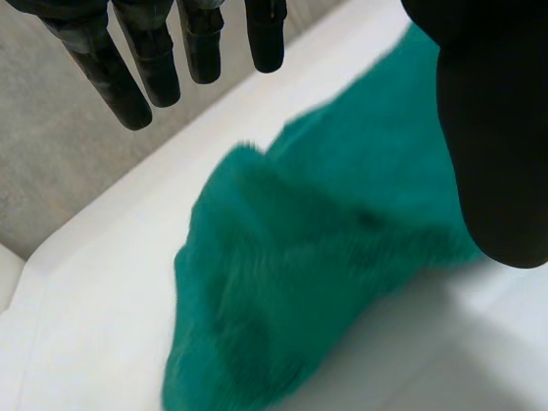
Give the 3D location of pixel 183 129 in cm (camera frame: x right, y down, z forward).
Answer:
(-13.9, -11.6, 59.8)

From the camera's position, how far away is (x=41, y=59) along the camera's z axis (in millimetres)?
507

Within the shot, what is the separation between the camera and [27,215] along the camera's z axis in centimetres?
57.2

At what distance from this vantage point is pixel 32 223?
0.578 meters

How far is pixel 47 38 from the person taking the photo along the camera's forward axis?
1.646ft

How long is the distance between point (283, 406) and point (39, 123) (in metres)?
0.536

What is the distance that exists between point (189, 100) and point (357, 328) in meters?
0.507

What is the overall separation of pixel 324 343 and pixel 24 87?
1.771 ft

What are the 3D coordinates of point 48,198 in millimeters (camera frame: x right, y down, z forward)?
(-335, -10, 573)

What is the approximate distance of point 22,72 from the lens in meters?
0.504

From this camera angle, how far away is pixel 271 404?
158mm

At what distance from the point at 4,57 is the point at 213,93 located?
272 mm

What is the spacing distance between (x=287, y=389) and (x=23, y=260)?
1.822ft

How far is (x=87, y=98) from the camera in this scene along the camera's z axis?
0.543 meters

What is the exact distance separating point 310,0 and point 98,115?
0.380 m

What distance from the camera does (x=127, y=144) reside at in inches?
22.99

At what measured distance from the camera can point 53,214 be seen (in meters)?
0.584

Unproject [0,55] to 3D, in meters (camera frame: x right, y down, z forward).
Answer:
(-0.344, -0.189, 0.490)
